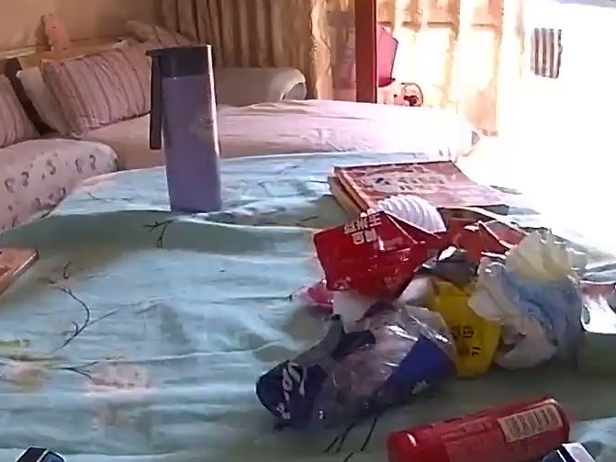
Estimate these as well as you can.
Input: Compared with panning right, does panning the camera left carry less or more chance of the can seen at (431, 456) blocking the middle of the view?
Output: less
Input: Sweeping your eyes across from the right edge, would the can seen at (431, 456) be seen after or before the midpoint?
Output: before
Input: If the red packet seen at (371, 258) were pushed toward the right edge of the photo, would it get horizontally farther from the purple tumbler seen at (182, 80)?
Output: yes
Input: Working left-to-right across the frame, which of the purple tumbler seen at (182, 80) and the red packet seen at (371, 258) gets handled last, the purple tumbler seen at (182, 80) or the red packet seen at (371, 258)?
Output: the red packet
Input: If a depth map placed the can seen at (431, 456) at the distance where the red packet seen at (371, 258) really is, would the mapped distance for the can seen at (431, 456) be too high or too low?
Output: too high
